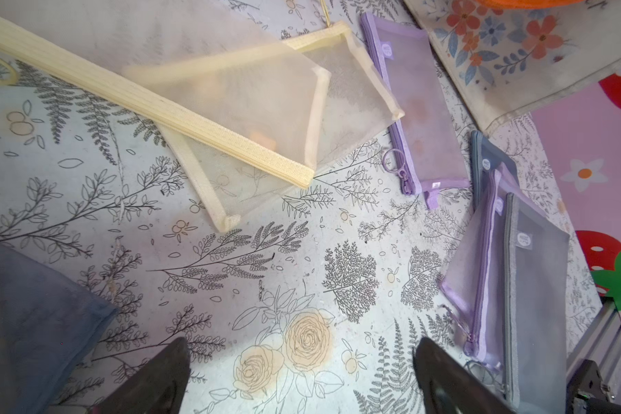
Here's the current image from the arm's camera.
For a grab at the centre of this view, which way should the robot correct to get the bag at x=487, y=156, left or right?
right
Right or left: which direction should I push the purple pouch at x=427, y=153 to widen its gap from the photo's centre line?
right
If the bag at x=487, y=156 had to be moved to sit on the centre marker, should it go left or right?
left
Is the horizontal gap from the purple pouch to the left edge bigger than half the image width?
yes
